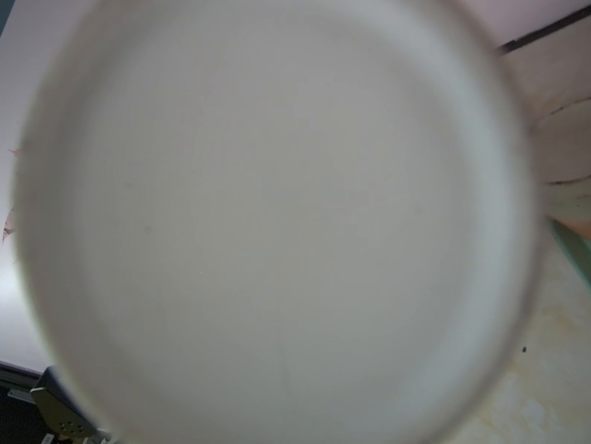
For the surface at (x=7, y=51) and the surface at (x=504, y=374), how much farther from the camera is the first? Answer: 8.5 in.
Please estimate how far the surface at (x=303, y=425) lies from the surface at (x=504, y=374). Answer: 11.4 in.
Give the depth of the surface at (x=499, y=416) relative to the camera. Answer: 10.5 in.
How far from the camera would you say the surface at (x=280, y=393) is? Answer: 2.7 in.
i need the depth for the surface at (x=258, y=416) Answer: 2.5 in.
